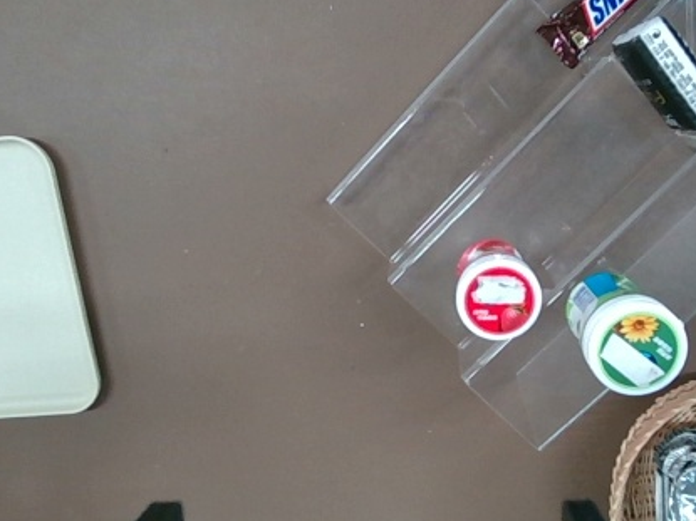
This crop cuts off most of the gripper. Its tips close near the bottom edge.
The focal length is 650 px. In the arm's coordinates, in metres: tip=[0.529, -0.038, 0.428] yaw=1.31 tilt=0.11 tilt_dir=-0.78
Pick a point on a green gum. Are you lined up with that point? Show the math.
Green gum: at (628, 334)
Going straight down, the gripper lands at: (434, 235)
Error right in the picture ≈ 0.113 m
Error up in the picture ≈ -0.021 m
Picture right, in the arm's axes = (cos(yaw), sin(yaw)) = (cos(1.31), sin(1.31)) = (0.258, 0.966)
Picture up, in the arm's axes = (-sin(yaw), cos(yaw)) = (-0.966, 0.258)
Move = error right × picture right + error up × picture up = 0.113 × (0.258, 0.966) + (-0.021) × (-0.966, 0.258) = (0.049, 0.104) m
New position = tip + move = (0.529, -0.038) + (0.049, 0.104) = (0.578, 0.066) m
Distance to move = √(0.049² + 0.104²) = 0.115 m
Lined up (within 0.02 m)? 0.115 ≥ 0.02, so no
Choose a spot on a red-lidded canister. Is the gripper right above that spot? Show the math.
Red-lidded canister: at (498, 290)
Going straight down, the gripper lands at: (434, 235)
Error right in the picture ≈ 0.047 m
Error up in the picture ≈ -0.011 m
Picture right, in the arm's axes = (cos(yaw), sin(yaw)) = (cos(1.31), sin(1.31)) = (0.258, 0.966)
Picture up, in the arm's axes = (-sin(yaw), cos(yaw)) = (-0.966, 0.258)
Move = error right × picture right + error up × picture up = 0.047 × (0.258, 0.966) + (-0.011) × (-0.966, 0.258) = (0.023, 0.043) m
New position = tip + move = (0.529, -0.038) + (0.023, 0.043) = (0.552, 0.005) m
Distance to move = √(0.023² + 0.043²) = 0.049 m
Lined up (within 0.02 m)? 0.049 ≥ 0.02, so no
